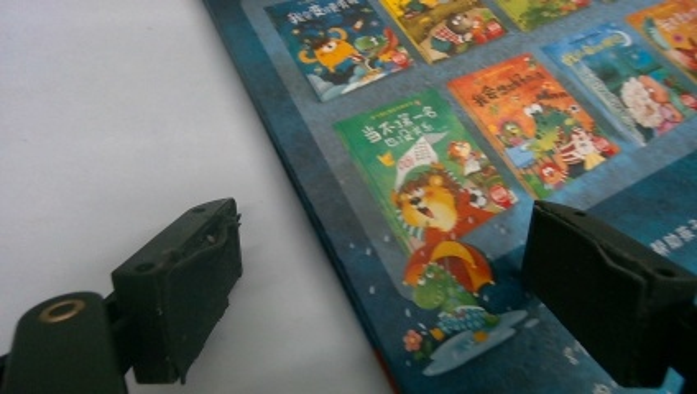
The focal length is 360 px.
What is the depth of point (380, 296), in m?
0.101
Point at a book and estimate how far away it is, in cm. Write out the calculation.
Position in the image: (446, 27)
Endpoints: (403, 31), (505, 31)
Span in the image = 505 - 403 = 102 px
Actual span: about 4.5 cm
Distance = focal length * actual span / span in the image = 360 * 4.5 / 102 = 15.9 cm
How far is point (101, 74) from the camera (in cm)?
12.1
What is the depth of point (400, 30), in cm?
14.5
